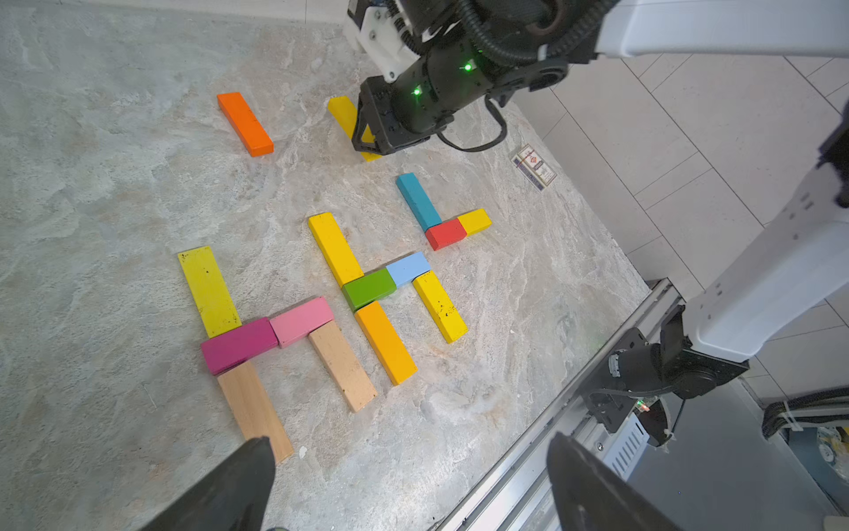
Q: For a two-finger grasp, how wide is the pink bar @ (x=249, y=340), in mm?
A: 30
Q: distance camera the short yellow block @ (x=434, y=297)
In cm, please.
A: 38.2
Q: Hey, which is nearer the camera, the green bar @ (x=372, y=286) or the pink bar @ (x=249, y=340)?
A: pink bar
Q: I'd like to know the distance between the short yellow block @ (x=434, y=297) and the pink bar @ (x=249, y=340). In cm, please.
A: 21.2
